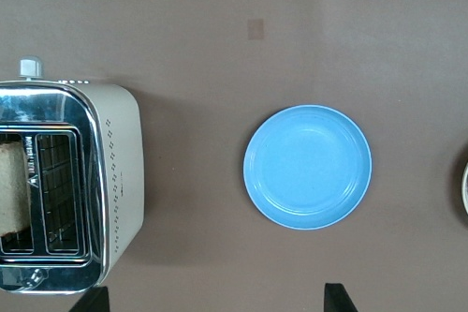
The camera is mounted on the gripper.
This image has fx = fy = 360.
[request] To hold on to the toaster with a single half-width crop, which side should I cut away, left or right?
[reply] Right
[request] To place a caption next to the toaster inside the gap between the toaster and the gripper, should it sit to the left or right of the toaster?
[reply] Right
